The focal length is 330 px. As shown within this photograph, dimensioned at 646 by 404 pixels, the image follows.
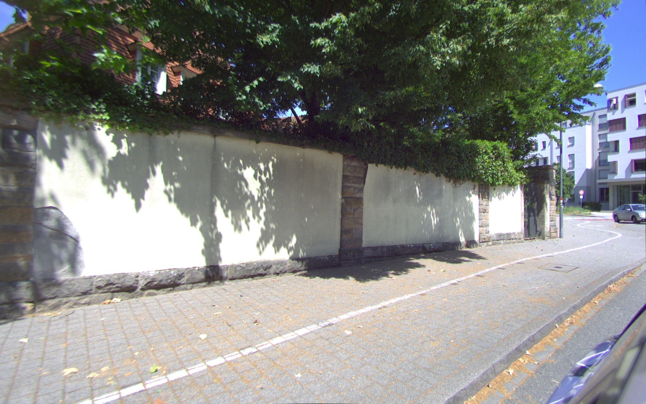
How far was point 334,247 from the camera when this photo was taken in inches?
267

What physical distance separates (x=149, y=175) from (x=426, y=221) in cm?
647

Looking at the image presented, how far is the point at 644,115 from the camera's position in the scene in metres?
44.1

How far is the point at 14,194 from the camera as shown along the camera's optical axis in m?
3.88

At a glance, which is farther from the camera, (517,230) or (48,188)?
(517,230)

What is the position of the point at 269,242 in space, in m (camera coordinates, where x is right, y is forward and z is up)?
(-0.88, 5.95, -0.76)

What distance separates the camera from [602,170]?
5443 centimetres

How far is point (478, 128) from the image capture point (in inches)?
511

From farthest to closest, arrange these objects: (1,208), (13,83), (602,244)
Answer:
(602,244), (13,83), (1,208)

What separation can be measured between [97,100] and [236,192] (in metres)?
2.25

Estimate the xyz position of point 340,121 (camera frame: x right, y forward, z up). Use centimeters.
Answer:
(32, 483, 107)

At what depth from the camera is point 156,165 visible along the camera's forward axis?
4.84m

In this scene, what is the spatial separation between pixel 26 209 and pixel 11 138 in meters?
0.80

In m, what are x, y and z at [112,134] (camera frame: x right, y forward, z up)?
(-2.79, 4.51, 0.83)

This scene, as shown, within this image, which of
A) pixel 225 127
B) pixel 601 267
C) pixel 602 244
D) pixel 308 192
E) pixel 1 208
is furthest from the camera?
pixel 602 244

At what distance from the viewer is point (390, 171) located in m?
7.74

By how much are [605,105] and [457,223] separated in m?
63.7

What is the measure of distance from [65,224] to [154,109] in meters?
2.36

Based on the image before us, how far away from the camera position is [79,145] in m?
4.27

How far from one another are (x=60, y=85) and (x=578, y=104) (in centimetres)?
1495

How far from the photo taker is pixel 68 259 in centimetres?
420

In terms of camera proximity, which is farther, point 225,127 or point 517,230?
point 517,230

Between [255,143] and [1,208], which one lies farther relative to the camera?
[255,143]
